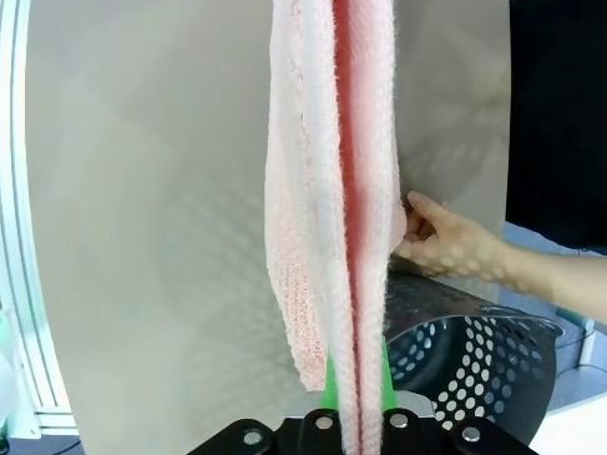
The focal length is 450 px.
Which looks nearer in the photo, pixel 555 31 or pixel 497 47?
pixel 555 31

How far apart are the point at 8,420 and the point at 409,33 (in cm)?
86.7

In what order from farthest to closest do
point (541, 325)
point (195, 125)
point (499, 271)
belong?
point (195, 125), point (499, 271), point (541, 325)

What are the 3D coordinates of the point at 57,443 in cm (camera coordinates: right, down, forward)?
(-98.2, 82.0, 144.1)

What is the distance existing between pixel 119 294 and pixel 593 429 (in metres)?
0.881

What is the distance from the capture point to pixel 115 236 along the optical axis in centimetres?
48.7

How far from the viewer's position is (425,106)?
0.519 metres

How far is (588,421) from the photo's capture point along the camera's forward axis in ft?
2.272

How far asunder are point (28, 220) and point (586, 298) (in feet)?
2.412

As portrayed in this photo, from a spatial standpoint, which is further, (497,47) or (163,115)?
(497,47)

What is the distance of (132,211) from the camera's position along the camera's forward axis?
48.5cm

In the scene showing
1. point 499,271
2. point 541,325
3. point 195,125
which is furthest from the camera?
point 195,125

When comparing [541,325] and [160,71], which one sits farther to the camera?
[160,71]

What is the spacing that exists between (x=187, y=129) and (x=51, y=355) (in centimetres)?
44.6

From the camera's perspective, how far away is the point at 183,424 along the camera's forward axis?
54.4cm

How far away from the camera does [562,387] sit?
174.4 cm

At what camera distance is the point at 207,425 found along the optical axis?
55.0 centimetres

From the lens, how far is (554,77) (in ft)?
1.544

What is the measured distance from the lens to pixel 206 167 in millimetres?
491

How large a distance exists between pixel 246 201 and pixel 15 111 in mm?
397

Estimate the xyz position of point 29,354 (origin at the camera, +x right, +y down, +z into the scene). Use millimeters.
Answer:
(-453, 199, 623)

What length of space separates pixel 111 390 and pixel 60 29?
44.2cm

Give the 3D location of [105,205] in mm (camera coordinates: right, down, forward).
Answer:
(-225, -27, 479)
